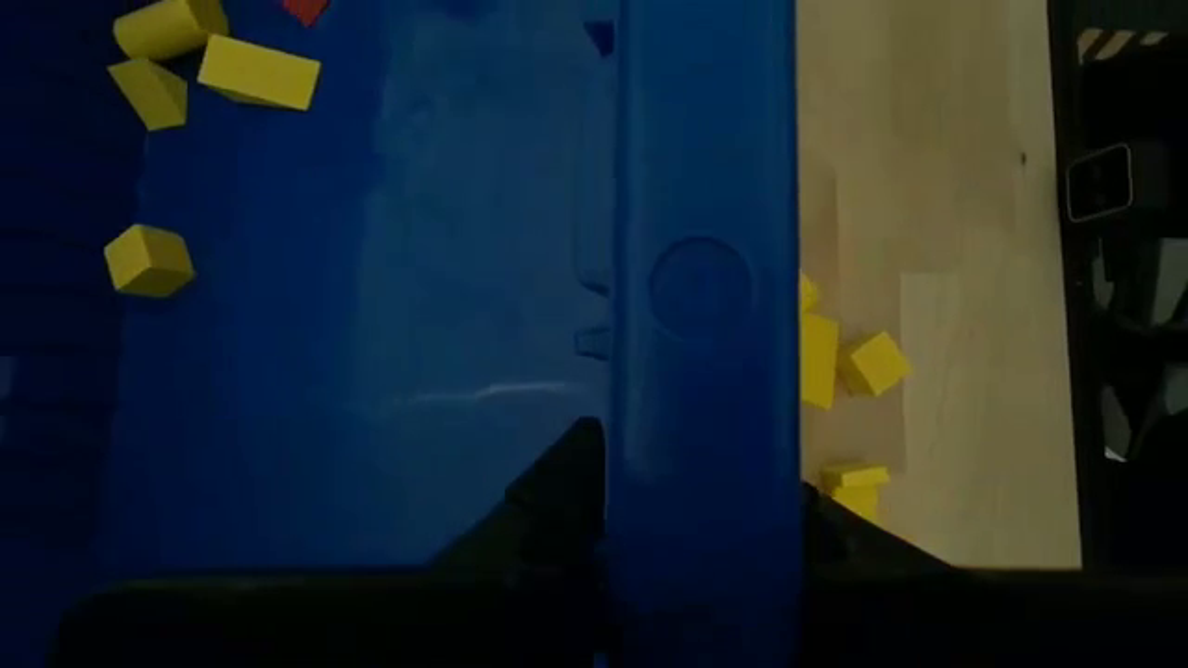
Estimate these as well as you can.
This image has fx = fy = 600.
- Depth estimate for the yellow cube seen at 819,327, please. No need to be exact.
- The distance between the lens and the yellow cube seen at 819,327 is 0.39 metres.
- Quick check: the block seen at 873,364 wider than 0.02 metres?
- Yes
- Need depth of the block seen at 873,364 from the camera. No need to be exact.
- The camera sees the block seen at 873,364 at a depth of 0.37 metres.
